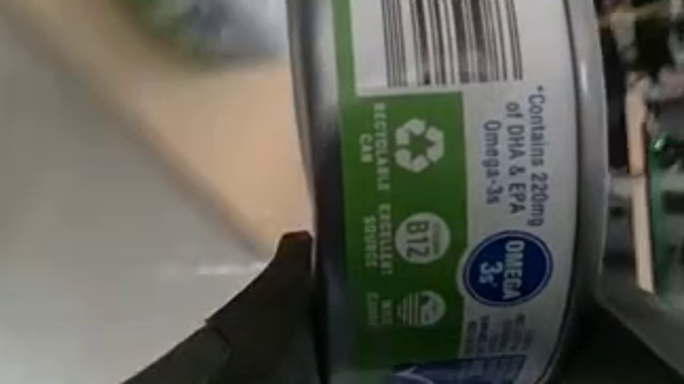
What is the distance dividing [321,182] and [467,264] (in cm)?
2.0

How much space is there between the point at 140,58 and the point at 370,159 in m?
0.132

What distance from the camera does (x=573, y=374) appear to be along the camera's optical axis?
0.089m

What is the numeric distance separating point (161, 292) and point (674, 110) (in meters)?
3.960

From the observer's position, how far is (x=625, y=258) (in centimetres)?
274.8

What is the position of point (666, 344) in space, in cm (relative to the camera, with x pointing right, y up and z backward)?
(3.3, -1.6, -7.0)

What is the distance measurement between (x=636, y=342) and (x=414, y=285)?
25 millimetres

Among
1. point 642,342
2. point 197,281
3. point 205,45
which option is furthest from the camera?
point 197,281

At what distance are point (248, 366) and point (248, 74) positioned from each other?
177mm

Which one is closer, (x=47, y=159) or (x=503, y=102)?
(x=503, y=102)

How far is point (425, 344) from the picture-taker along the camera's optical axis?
0.287 ft

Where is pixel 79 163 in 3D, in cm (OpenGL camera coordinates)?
(-13.4, 1.5, -35.3)

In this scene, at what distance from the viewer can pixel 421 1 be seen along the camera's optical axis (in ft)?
0.254

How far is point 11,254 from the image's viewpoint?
0.318 m

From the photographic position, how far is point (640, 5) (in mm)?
2849

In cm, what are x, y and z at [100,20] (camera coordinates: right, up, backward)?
(-6.3, 4.5, -17.7)

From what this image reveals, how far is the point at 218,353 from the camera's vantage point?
0.231 feet

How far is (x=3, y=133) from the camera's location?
316 mm

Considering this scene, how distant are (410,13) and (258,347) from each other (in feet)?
0.132

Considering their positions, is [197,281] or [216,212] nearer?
[216,212]

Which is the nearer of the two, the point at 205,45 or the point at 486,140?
the point at 486,140

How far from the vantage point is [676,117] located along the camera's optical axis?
375.6 centimetres

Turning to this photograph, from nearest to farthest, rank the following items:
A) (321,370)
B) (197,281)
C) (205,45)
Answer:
(321,370) → (205,45) → (197,281)
